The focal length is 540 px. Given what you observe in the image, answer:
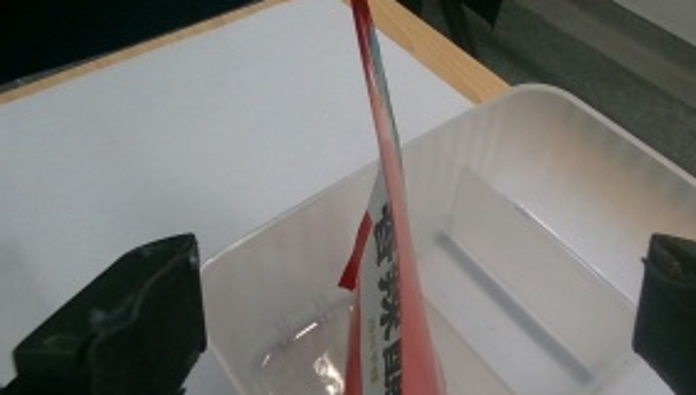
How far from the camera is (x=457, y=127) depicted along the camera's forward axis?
0.288 metres

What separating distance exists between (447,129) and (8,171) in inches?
11.89

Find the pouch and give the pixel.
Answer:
[396, 356]

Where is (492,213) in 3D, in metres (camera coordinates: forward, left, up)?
(0.305, -0.083, -0.009)

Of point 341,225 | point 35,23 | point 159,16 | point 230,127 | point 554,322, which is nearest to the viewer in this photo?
point 341,225

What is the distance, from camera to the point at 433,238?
0.344 meters

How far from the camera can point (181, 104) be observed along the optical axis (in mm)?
425

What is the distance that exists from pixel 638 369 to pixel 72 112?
424mm

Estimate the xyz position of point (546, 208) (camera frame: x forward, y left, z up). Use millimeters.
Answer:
(342, -129, -7)

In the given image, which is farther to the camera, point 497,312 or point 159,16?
point 159,16

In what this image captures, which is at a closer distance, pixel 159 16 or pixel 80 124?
pixel 80 124

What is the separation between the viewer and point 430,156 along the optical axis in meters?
0.289

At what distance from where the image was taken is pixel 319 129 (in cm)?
41.0

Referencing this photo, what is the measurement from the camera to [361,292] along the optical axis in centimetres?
22.8

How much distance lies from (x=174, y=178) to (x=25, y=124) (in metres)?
0.129

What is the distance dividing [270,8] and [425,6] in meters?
1.280

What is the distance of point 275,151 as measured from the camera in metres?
0.395

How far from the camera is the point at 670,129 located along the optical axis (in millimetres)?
1360
